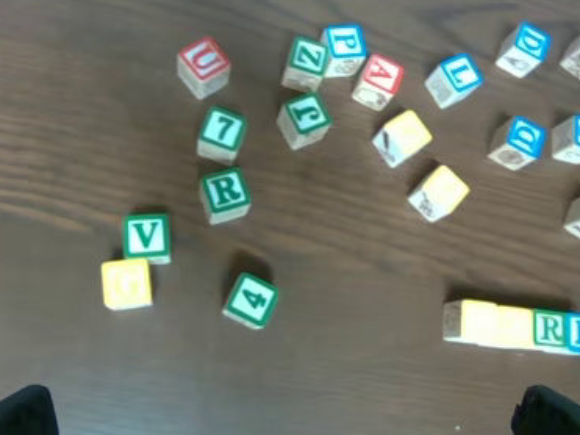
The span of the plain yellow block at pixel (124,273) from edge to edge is thirty millimetres.
